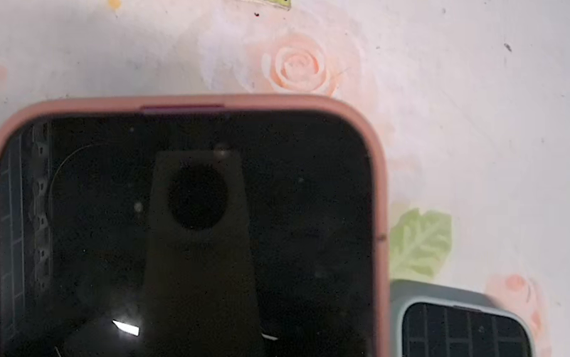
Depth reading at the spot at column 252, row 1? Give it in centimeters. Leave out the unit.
22.2

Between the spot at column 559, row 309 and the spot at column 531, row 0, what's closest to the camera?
spot at column 559, row 309

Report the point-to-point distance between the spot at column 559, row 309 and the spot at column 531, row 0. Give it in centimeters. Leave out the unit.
17.5

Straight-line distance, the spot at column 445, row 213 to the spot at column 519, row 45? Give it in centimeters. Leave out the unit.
12.4

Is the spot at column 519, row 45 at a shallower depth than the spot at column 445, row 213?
no

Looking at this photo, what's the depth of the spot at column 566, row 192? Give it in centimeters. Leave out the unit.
30.1

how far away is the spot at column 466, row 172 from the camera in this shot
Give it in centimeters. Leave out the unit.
26.5

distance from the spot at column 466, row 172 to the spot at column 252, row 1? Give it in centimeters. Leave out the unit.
13.4

